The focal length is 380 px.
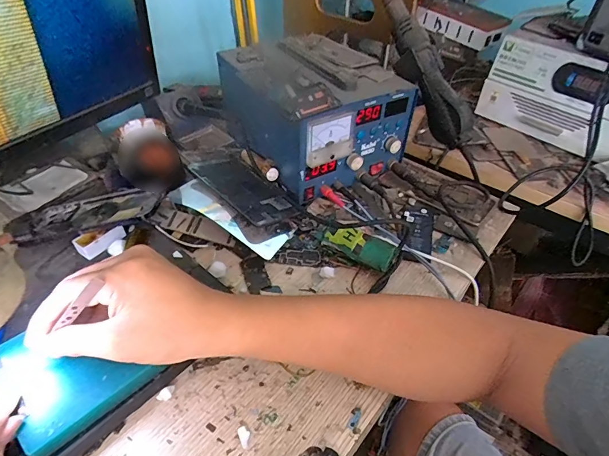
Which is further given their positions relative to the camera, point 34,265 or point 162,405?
point 34,265

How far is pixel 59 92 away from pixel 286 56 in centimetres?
28.6

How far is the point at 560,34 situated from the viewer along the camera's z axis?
24.70 inches

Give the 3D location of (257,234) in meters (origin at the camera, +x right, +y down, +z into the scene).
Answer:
(-0.053, 0.008, 0.448)

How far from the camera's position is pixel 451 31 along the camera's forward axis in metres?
0.839

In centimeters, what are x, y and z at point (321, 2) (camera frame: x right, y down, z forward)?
(3.2, -40.6, 69.9)

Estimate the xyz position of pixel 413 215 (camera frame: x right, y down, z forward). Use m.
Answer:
(0.145, -0.017, 0.501)

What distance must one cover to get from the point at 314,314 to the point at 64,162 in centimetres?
45.0

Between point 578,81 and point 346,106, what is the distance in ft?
1.368

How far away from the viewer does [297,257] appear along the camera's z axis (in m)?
0.455

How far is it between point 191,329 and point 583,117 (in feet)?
2.172

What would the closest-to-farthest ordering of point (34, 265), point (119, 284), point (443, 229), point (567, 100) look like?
point (119, 284)
point (34, 265)
point (443, 229)
point (567, 100)

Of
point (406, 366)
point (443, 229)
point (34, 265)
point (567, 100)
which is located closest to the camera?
point (406, 366)

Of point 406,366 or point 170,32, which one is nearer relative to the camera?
point 406,366

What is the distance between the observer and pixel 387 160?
54.3cm

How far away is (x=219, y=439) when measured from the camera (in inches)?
12.44

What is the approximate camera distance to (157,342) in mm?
278

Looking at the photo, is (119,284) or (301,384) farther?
(301,384)

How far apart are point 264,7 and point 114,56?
45.5 centimetres

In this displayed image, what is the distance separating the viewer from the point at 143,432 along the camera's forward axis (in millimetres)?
322

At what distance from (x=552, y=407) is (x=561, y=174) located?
0.452 m

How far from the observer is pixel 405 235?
470 mm

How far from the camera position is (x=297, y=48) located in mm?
548
